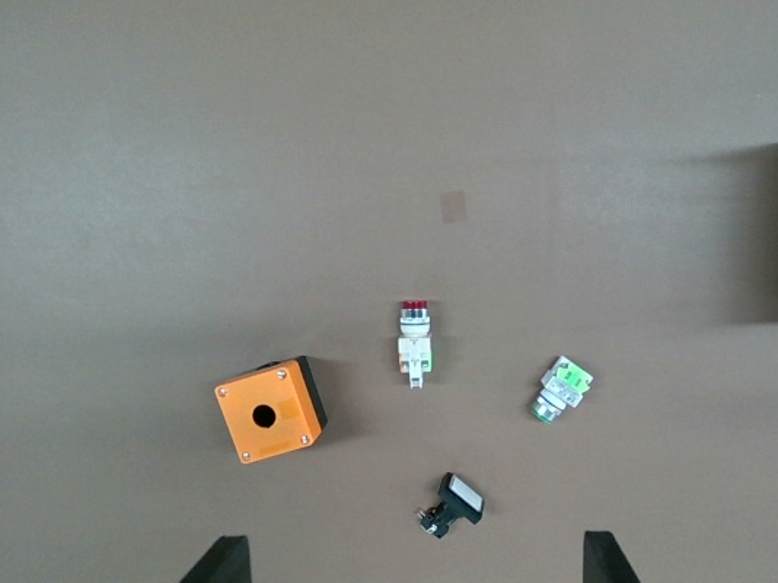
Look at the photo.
the orange box how wide
Reply in plain English.
The true width of the orange box is 8.8cm.

